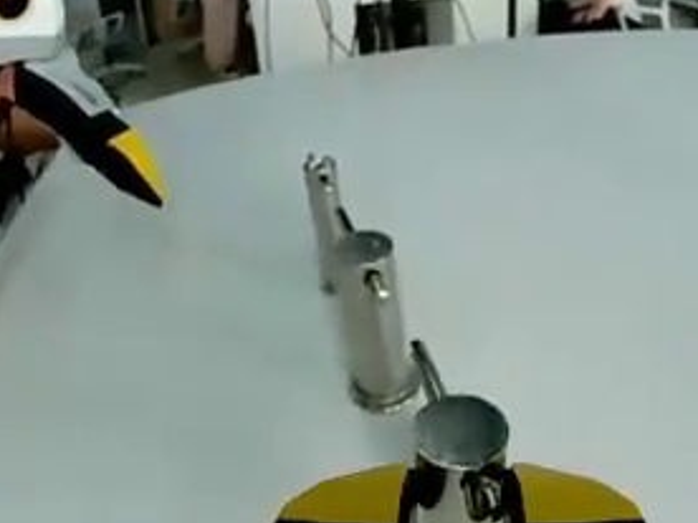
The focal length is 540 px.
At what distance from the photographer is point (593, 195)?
0.291 meters

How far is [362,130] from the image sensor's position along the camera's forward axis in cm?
41.6

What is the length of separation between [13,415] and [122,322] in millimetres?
74

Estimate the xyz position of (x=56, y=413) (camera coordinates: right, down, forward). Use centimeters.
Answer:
(-12.9, 6.6, 20.3)

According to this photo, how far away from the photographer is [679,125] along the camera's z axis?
0.368 meters

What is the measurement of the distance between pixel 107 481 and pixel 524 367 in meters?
0.164

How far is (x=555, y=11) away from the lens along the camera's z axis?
6.561ft

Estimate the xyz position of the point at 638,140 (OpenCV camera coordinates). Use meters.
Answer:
(0.213, -0.090, 0.351)

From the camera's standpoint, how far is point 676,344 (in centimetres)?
18.7

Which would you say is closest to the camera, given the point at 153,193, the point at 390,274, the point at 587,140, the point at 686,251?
the point at 390,274

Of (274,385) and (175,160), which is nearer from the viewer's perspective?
(274,385)

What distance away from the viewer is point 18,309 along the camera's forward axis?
27.2 centimetres

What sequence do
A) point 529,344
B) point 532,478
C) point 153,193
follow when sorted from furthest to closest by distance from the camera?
1. point 153,193
2. point 529,344
3. point 532,478

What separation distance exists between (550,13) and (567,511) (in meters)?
2.390

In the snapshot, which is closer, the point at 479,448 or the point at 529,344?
the point at 479,448

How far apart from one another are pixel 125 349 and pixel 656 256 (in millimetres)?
260

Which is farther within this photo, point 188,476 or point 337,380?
point 337,380

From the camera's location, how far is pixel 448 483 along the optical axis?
0.336ft

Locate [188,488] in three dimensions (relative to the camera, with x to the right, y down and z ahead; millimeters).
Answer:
(-57, 78, 169)

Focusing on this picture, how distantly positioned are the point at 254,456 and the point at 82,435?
0.077m

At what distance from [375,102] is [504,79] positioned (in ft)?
0.448

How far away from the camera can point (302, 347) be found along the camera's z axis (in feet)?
0.730

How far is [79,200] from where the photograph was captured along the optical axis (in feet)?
1.256
